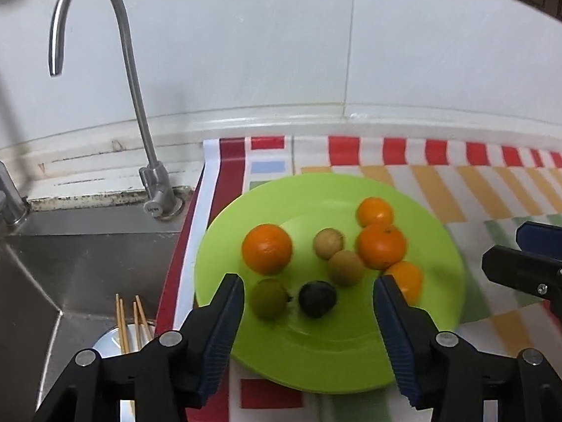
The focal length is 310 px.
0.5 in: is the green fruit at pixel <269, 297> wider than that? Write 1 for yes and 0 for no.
1

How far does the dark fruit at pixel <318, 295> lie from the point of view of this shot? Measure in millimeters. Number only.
204

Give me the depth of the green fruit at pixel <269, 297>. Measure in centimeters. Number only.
20

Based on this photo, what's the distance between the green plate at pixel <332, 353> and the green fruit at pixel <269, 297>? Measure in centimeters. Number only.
6

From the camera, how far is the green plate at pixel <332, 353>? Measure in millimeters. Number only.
186

